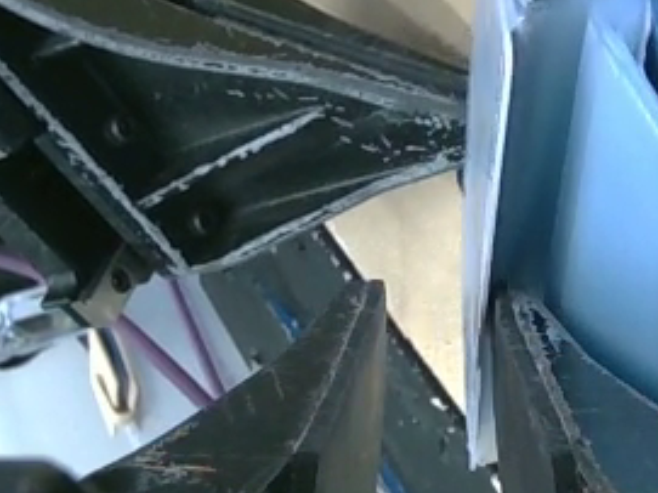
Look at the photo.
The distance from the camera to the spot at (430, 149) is 0.20m.
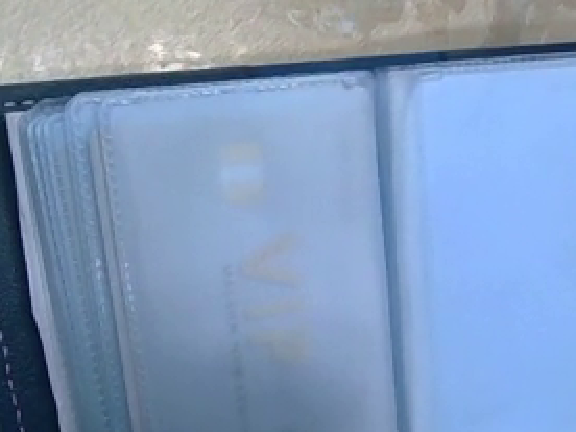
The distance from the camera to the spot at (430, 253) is 0.18m.
